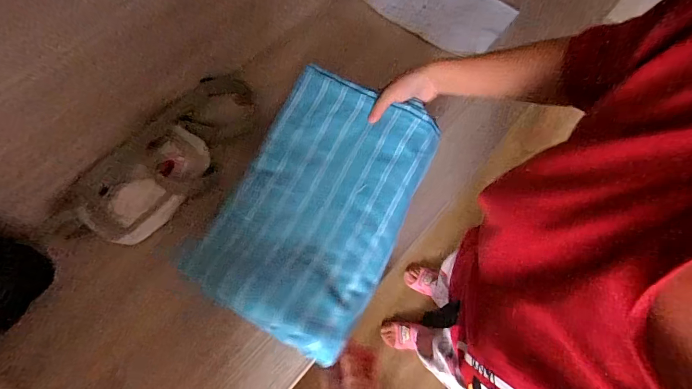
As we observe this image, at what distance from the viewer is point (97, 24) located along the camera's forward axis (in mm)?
542

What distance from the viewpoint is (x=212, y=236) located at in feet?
1.79

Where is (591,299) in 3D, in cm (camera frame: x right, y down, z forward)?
(15.0, 6.4, 21.8)

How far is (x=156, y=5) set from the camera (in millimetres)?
573

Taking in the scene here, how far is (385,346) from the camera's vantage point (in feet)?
4.25

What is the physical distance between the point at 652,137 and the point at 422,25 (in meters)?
0.71

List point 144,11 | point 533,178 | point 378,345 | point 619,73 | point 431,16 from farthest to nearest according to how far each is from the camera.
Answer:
point 378,345, point 431,16, point 144,11, point 619,73, point 533,178

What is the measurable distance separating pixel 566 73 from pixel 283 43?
0.57 m

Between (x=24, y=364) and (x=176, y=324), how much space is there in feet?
0.75

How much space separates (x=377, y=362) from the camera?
125.0 cm

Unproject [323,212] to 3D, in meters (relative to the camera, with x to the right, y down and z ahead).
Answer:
(-0.035, 0.028, 0.550)

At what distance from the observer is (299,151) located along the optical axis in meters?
0.58

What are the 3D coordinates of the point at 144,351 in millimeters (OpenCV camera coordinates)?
(-311, 242, 553)

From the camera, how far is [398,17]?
2.693 ft

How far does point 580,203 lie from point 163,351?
0.59 metres

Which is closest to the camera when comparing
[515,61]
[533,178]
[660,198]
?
[660,198]

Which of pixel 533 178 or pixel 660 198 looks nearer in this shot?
pixel 660 198

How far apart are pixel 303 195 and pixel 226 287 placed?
175 mm

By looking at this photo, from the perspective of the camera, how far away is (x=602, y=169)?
24.2 cm

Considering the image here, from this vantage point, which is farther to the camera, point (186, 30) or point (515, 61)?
point (186, 30)

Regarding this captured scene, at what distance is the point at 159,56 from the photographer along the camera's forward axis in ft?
2.02

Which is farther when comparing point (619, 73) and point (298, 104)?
point (298, 104)

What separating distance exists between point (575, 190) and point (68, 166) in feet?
2.29
